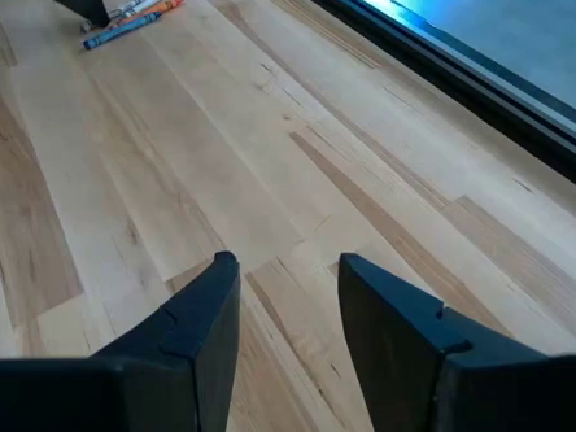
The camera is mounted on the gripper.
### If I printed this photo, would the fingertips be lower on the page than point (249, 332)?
no

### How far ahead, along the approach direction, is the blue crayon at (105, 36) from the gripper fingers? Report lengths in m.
0.359 m

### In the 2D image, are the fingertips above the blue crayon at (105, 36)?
no

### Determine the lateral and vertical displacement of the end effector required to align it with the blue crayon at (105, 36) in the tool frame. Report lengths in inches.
left: 6.5 in, up: 2.3 in

